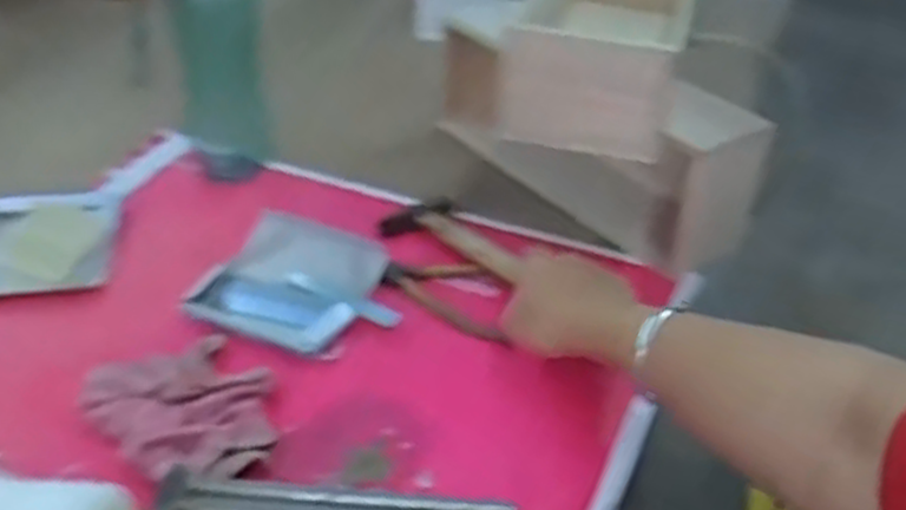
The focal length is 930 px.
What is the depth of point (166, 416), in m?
0.63
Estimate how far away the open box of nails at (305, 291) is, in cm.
74.6
